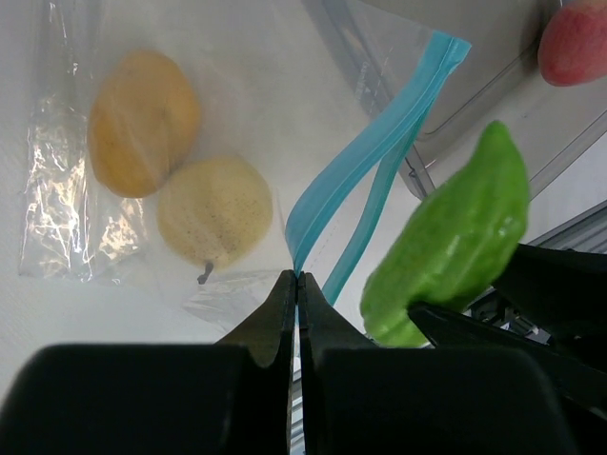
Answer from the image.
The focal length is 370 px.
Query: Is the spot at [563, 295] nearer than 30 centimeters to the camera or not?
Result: Yes
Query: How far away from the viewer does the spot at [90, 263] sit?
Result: 29.6 centimeters
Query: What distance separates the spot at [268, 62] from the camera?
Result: 28.9 centimeters
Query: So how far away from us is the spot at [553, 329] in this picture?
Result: 19.6 centimeters
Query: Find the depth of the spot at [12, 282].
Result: 27.9 centimeters
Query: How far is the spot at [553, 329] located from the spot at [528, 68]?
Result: 31.9 centimeters
